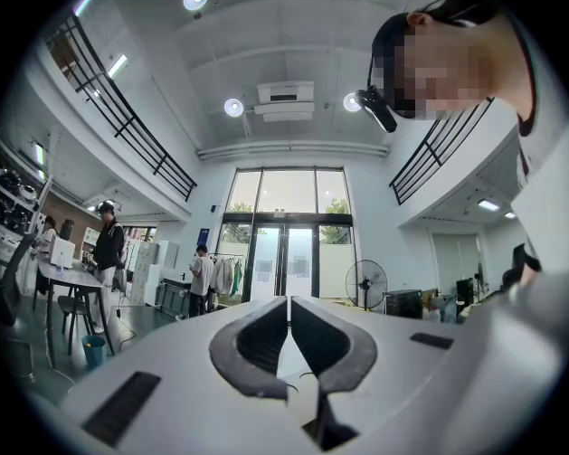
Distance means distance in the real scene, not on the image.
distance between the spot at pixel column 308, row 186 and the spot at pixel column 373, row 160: 8 feet
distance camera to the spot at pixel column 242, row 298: 10 feet
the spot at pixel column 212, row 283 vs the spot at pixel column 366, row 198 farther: the spot at pixel column 366, row 198
